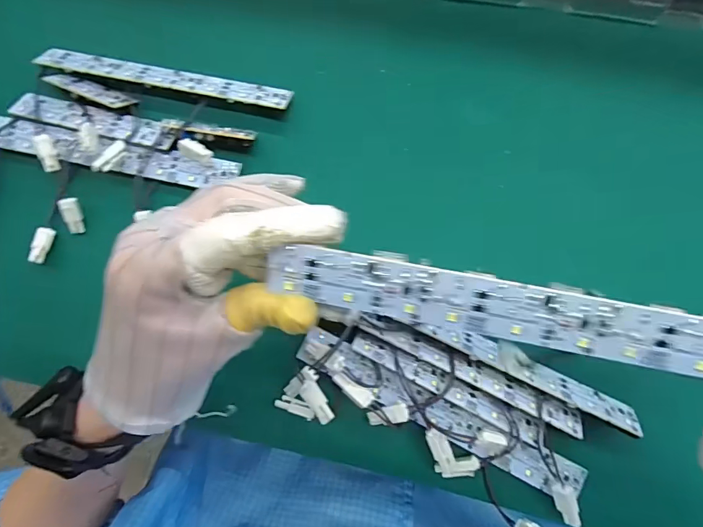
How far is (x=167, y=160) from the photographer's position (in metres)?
0.318

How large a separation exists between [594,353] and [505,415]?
12.5 centimetres

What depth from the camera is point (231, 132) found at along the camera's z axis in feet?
1.019

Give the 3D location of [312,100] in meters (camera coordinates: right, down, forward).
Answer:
(-0.031, -0.128, 0.349)

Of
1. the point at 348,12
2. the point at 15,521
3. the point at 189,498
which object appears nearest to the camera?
the point at 15,521

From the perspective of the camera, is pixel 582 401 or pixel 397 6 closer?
pixel 582 401

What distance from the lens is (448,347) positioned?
292 millimetres

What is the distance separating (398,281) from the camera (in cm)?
17.0

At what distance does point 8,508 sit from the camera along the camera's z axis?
0.871ft

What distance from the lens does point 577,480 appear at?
0.943ft

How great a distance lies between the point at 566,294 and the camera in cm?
16.5

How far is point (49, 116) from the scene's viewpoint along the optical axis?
317 millimetres

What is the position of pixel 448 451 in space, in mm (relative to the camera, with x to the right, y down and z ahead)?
(59, 116, 279)

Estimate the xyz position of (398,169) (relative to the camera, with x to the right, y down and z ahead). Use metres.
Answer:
(0.038, -0.078, 0.370)

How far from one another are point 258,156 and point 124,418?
0.671 feet

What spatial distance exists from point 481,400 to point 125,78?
1.099 feet

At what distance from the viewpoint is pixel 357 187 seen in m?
0.366

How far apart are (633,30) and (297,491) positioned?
421 millimetres

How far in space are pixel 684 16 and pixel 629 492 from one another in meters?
0.338

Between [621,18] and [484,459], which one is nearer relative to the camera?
[484,459]

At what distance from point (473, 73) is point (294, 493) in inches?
13.94

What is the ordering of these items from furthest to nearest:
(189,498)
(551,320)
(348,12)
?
(348,12) → (189,498) → (551,320)

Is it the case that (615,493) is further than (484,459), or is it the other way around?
(615,493)
